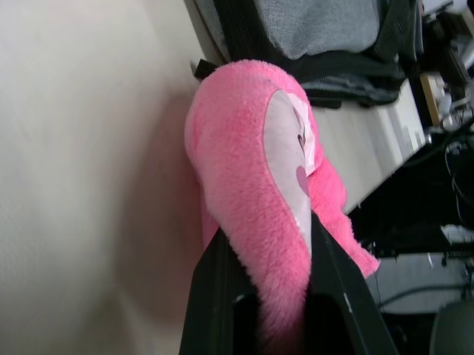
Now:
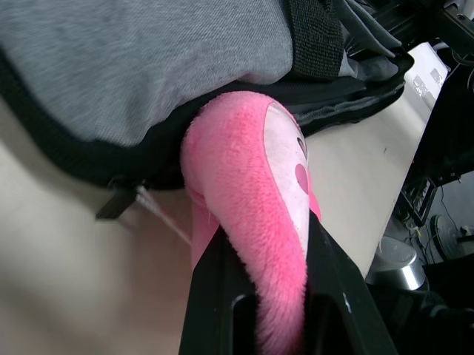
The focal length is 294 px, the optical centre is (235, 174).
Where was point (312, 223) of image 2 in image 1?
on the gripper
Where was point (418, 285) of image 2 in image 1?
hidden
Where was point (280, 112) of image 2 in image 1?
on the gripper
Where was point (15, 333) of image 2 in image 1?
out of view
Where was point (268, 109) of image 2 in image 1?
on the gripper
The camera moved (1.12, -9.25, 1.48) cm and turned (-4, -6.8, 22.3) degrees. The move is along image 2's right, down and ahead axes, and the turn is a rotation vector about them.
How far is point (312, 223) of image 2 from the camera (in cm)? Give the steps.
Match in image 1: it moves with the camera, so can't triangulate
Depth by eye ~ 6.8 cm
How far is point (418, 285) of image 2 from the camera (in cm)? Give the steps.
Match in image 1: hidden, so can't triangulate
Depth by eye ~ 38.2 cm
